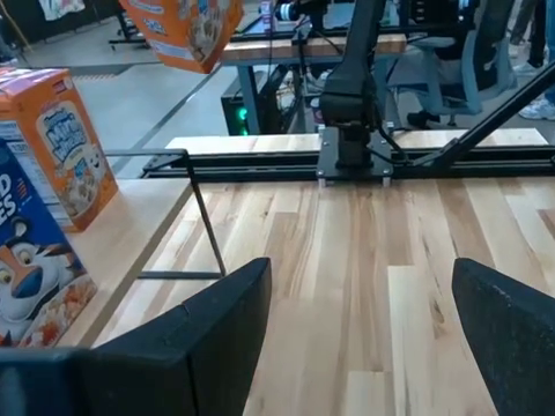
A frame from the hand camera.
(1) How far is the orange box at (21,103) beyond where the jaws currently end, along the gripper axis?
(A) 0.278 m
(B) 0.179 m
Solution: B
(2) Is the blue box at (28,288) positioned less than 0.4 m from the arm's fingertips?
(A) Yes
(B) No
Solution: A
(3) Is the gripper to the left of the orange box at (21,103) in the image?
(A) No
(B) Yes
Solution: A
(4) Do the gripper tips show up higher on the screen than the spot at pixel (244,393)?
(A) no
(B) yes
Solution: B
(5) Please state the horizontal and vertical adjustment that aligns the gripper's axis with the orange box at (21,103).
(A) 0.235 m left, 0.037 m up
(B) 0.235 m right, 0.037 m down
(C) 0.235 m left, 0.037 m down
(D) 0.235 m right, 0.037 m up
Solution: A
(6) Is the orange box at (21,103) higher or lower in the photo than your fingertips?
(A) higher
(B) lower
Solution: A
